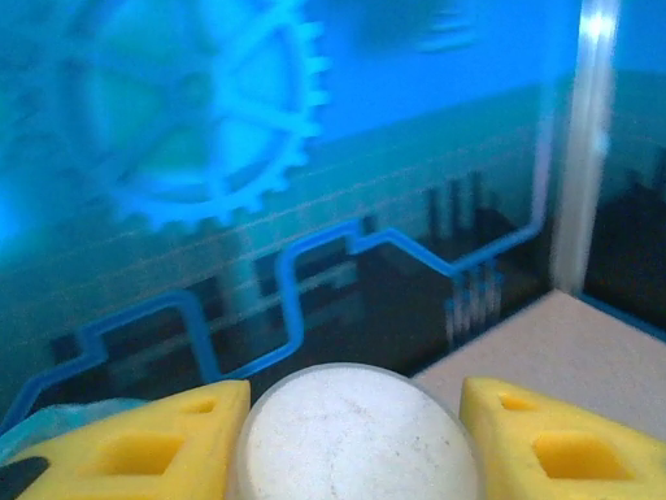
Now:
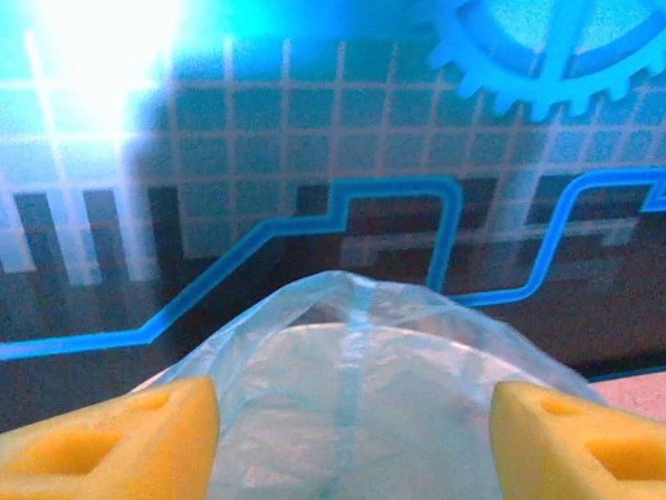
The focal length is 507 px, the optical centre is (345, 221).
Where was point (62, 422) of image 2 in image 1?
on the gripper
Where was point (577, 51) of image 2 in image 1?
[230, 172]
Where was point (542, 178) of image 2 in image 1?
[255, 262]
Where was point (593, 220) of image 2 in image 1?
[317, 274]
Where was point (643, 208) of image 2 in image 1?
[352, 251]
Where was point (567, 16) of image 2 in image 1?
[209, 154]
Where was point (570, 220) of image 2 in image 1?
[299, 281]
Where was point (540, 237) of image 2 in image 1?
[280, 302]
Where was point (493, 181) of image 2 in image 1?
[213, 279]
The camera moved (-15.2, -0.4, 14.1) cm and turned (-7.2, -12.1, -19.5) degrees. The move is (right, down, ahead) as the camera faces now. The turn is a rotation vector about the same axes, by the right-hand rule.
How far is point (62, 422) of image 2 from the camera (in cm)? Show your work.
In image 1: it moves with the camera, so can't triangulate
Estimated depth ≈ 7.2 cm
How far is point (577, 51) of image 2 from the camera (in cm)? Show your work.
In image 1: (230, 172)
Lens distortion: small
Without the rotation = (230, 172) rotated by (7.2, 12.1, 19.5) degrees = (369, 91)
Shift in x = 369 - 577 = -208 px
Pixels from centre = 369 - 345 = 24 px
Depth = (focal length · move right - pixels from centre · move ahead) / shift = (507 · (-15.2) - 24 · 14.1) / (-208) = (-7706.4 - 338.4) / (-208) = -8044.8 / (-208) = 38.7 cm
